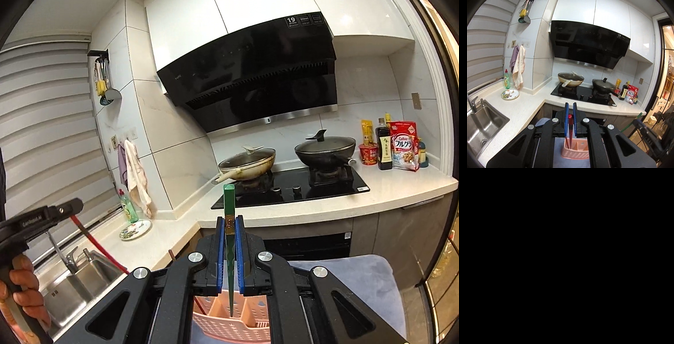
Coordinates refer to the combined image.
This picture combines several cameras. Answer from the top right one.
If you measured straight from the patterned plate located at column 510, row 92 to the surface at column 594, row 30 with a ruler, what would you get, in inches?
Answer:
42.0 inches
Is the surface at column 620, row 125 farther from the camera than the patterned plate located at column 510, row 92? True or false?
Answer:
true
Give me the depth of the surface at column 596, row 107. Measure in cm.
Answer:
73.1 centimeters
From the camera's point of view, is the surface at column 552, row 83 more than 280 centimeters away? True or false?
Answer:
false
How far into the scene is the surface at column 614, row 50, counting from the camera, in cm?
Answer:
73.3 centimeters
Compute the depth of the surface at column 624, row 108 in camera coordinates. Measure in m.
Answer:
0.768 meters
